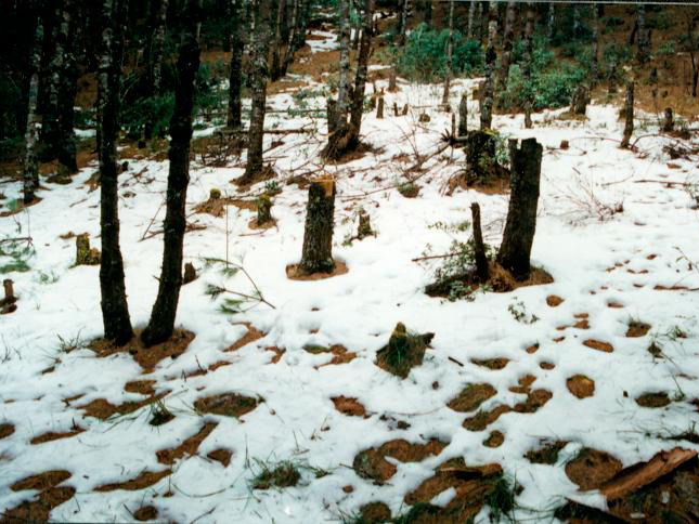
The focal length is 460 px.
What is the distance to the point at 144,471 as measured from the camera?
2.97m

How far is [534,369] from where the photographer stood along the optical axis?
11.9ft

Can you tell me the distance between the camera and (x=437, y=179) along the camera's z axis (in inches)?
324

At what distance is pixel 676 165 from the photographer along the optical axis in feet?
25.3

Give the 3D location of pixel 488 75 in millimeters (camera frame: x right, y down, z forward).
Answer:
(2456, -3309, 8064)

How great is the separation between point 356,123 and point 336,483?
27.8ft

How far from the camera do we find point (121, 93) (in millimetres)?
4627

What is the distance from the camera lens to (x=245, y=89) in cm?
2072

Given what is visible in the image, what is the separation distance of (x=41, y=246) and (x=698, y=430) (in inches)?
354

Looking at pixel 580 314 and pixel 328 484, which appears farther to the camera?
pixel 580 314

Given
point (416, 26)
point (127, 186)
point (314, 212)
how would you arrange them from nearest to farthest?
point (314, 212), point (127, 186), point (416, 26)

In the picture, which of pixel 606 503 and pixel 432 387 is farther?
pixel 432 387

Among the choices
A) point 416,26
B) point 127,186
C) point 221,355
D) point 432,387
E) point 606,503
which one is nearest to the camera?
point 606,503

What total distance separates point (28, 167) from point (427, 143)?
882 centimetres

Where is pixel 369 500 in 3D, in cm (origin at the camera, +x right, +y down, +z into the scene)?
(11, 140, 267)

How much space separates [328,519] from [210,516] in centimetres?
67

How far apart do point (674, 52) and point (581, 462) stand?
2236 centimetres

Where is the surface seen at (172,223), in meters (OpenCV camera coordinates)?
(-1.60, -0.35, 4.14)

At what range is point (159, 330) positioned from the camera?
14.9 ft

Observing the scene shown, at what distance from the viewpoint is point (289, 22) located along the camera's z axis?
2677cm

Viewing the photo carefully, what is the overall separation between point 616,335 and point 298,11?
27621 millimetres

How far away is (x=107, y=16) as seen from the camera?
4.08 metres

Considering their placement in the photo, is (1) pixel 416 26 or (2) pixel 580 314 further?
(1) pixel 416 26
